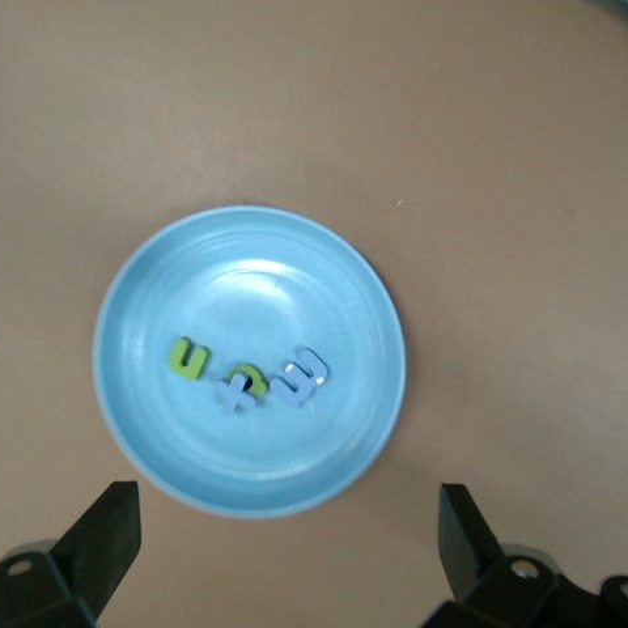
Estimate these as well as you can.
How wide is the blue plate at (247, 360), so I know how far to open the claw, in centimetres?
20.0
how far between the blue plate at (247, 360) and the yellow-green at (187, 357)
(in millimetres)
41
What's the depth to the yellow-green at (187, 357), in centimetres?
34.4
